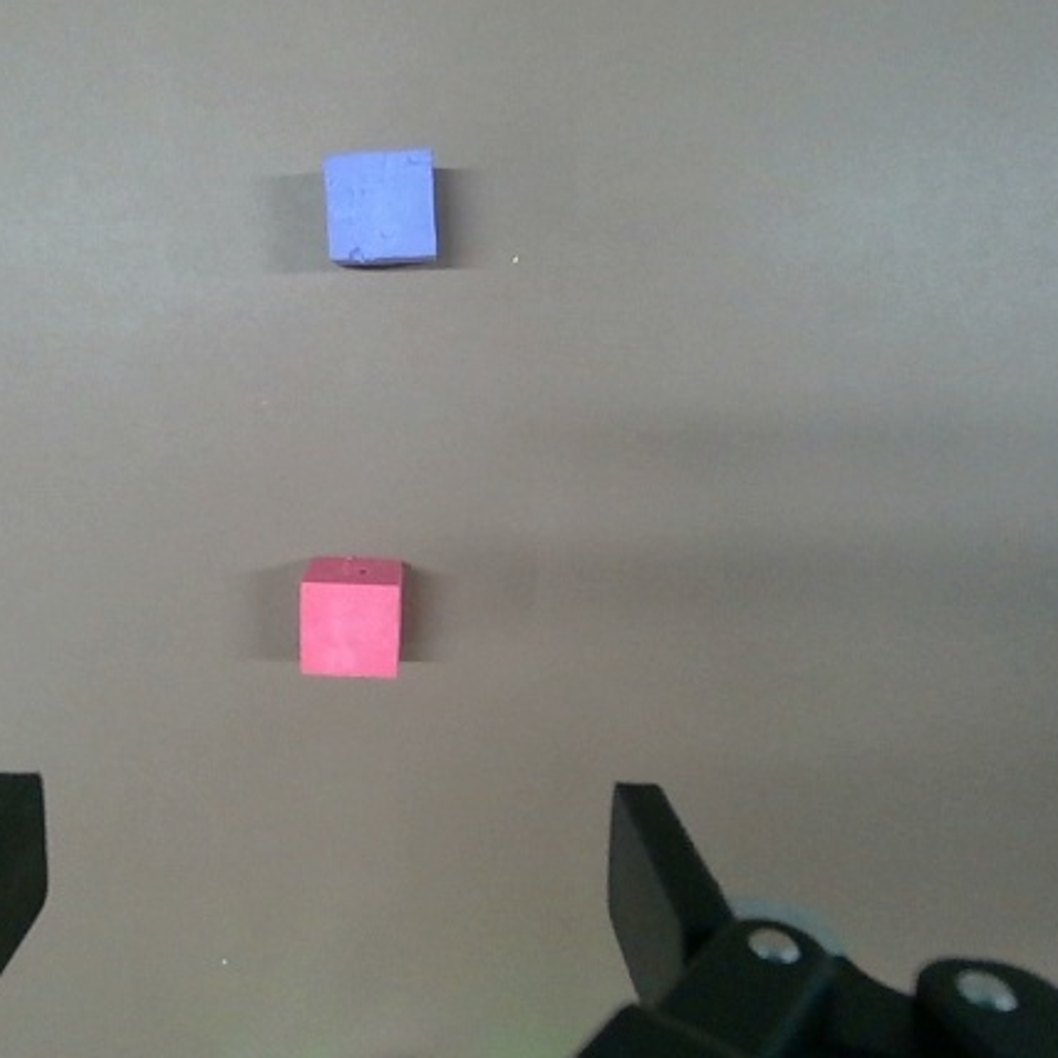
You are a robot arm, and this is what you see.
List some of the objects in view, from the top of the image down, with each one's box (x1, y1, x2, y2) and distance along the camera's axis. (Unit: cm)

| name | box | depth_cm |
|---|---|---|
| blue cube | [325, 149, 436, 268] | 54.0 |
| pink cube | [300, 557, 404, 679] | 58.5 |

